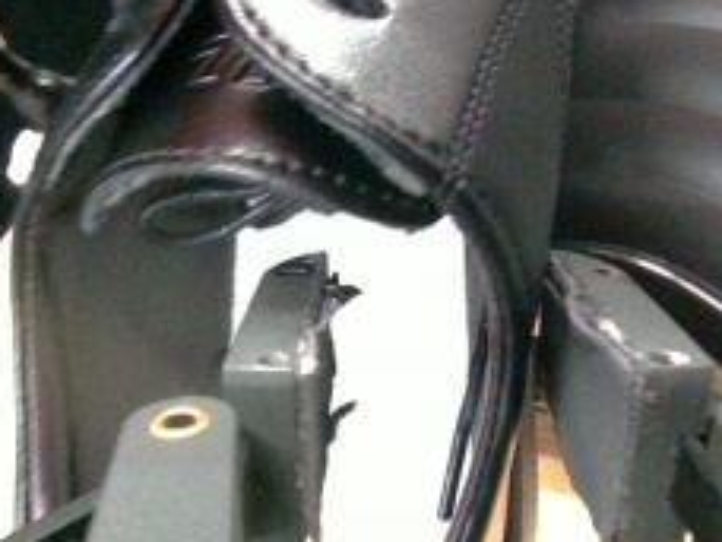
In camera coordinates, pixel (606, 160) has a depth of 6.9 inches.
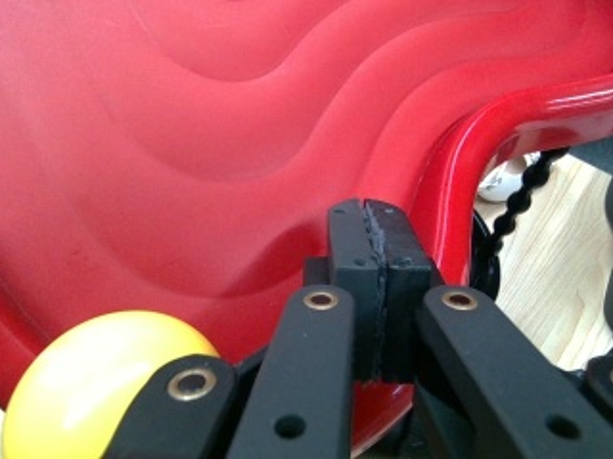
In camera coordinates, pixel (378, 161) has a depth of 5.7 inches.
